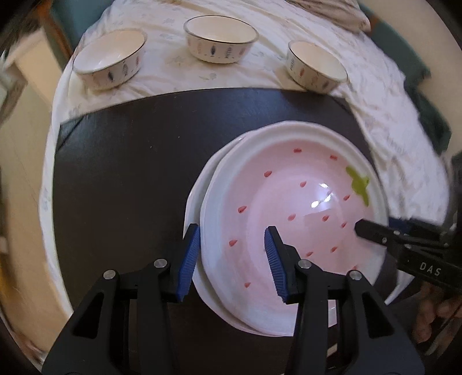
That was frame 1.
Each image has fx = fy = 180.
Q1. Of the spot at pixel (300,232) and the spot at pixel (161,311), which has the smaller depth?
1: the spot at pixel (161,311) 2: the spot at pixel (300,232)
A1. 1

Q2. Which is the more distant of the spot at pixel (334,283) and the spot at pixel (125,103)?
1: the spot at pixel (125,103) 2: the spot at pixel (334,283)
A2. 1

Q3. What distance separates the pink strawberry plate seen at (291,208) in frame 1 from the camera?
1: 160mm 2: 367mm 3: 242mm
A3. 1

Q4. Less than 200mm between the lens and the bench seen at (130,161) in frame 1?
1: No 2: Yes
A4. 2

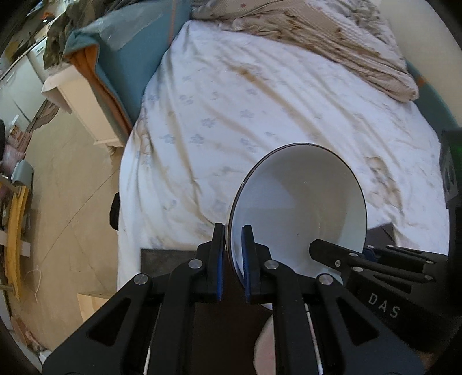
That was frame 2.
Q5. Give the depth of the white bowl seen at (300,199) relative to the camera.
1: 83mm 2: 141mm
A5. 2

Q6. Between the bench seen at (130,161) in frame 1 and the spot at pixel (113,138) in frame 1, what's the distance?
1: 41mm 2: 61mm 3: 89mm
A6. 1

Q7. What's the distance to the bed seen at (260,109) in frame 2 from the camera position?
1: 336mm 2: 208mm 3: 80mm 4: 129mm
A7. 1

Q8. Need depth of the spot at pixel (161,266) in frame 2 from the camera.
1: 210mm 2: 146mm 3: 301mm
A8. 1

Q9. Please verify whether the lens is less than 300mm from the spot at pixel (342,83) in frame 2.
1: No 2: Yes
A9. 1

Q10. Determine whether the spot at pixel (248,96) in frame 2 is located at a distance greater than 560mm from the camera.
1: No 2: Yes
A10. 1

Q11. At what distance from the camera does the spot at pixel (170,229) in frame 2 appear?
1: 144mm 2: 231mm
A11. 2

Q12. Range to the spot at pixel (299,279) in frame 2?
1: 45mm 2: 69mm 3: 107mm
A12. 2

